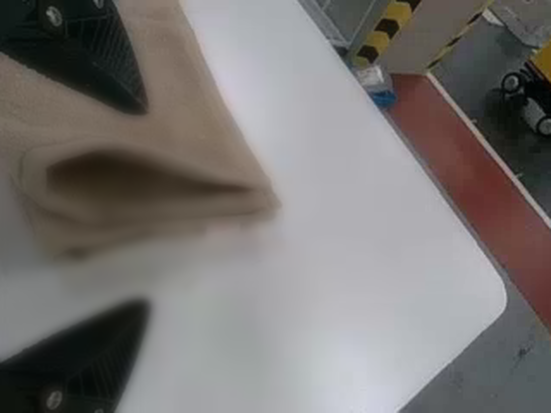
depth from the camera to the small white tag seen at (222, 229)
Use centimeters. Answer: Around 27.6 cm
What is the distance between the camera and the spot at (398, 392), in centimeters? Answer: Around 26.5 cm
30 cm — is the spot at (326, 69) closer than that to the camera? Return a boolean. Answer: False
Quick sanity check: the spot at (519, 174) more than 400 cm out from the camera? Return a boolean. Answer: False
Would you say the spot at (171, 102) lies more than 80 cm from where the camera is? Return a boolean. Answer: False
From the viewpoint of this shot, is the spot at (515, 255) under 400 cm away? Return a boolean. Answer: True
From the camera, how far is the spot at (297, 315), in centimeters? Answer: Around 26.4 cm
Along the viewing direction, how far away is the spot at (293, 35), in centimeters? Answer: Around 48.2 cm
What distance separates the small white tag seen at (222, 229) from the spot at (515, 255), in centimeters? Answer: Around 220.7 cm
